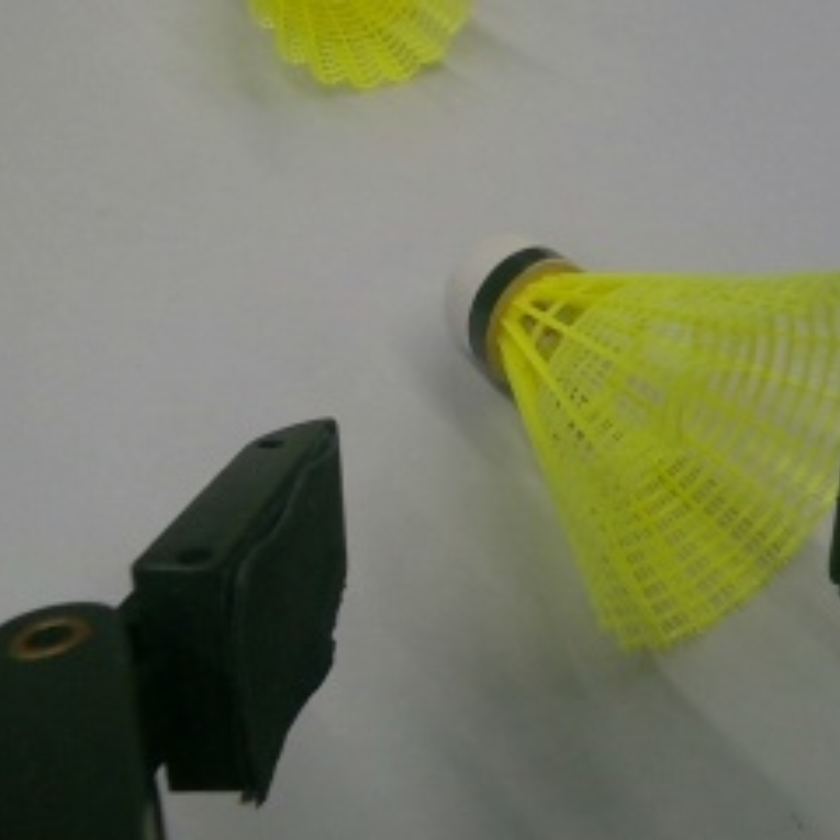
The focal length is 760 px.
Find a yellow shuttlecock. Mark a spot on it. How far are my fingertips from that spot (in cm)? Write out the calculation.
Where the fingertips would meet: pixel (583, 464), depth: about 11.2 cm
Yellow shuttlecock: pixel (670, 456), depth: about 14.4 cm
Forward = object depth - fingertip depth = 14.4 - 11.2 = 3.2 cm
Right of the fingertips: about 1.9 cm
Down from the fingertips: about 0.0 cm
Straight-line distance = sqrt(forward^2 + right^2 + down^2) = sqrt(3.2^2 + 1.9^2 + 0.0^2) = 3.7 cm
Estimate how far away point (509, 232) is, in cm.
18.5
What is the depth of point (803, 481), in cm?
14.0
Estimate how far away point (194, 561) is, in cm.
6.6
